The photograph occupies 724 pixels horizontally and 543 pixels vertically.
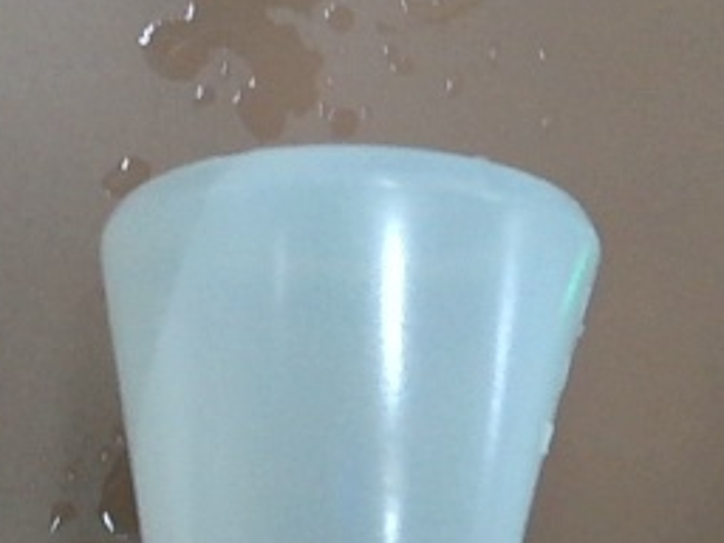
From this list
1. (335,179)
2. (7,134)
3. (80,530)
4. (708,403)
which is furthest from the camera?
(708,403)

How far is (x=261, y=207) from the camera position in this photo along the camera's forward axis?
12.7cm

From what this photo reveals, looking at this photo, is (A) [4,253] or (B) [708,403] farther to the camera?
(B) [708,403]

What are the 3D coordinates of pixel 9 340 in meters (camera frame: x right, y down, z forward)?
(-0.107, 0.021, 0.341)

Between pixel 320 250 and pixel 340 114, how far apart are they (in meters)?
0.244

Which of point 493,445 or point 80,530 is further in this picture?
point 80,530

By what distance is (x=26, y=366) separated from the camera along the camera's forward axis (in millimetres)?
344

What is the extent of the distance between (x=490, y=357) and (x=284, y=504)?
0.029m

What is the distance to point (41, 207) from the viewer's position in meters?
0.336

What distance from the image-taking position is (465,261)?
0.128 metres

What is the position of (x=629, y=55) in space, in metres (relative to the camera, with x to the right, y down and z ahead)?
(0.099, -0.080, 0.400)

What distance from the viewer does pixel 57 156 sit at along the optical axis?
13.18 inches

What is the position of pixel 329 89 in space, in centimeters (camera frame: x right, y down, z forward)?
(-1.0, -6.0, 36.1)

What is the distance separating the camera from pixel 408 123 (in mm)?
374

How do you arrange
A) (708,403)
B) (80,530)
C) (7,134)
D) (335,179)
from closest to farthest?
1. (335,179)
2. (7,134)
3. (80,530)
4. (708,403)

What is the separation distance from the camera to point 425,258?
0.126 m

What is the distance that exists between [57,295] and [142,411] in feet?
0.711

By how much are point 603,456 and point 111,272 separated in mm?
327

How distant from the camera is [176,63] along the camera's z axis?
341 mm

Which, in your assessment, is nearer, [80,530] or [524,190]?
[524,190]

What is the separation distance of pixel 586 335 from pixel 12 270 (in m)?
0.211

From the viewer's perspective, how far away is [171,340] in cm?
13.3

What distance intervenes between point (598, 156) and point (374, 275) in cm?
29.6
